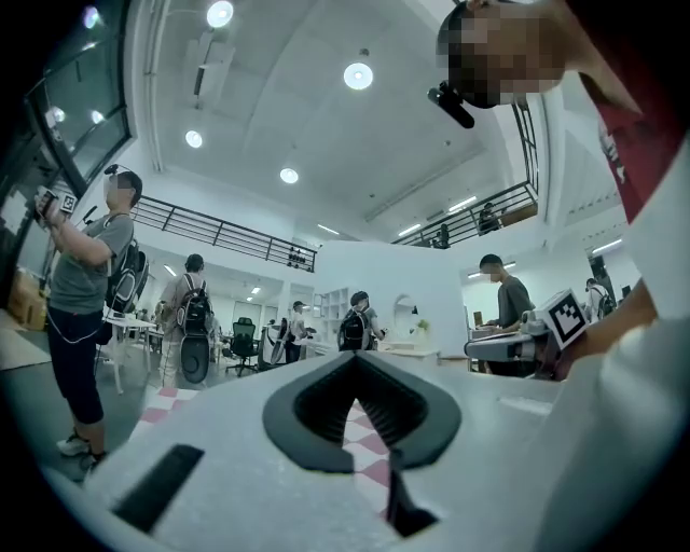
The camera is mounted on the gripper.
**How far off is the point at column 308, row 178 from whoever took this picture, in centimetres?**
Approximately 520.0 centimetres.

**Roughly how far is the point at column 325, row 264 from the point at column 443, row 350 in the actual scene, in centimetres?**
Approximately 373.1 centimetres.

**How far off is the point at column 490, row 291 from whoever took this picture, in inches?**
Approximately 142.3 inches.

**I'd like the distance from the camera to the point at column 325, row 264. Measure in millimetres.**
Approximately 4740 millimetres.

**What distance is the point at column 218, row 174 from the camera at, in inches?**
Approximately 150.2 inches.

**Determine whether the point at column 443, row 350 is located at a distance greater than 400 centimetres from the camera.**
No.

